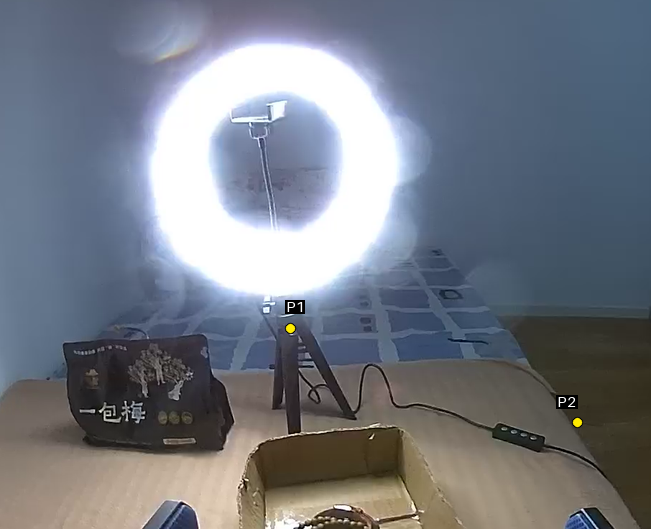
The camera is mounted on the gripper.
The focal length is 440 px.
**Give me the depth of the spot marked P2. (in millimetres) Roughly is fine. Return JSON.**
{"result_mm": 1040}

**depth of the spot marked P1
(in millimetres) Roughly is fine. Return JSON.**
{"result_mm": 532}

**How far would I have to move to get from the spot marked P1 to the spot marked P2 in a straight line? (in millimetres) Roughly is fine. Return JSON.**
{"result_mm": 969}

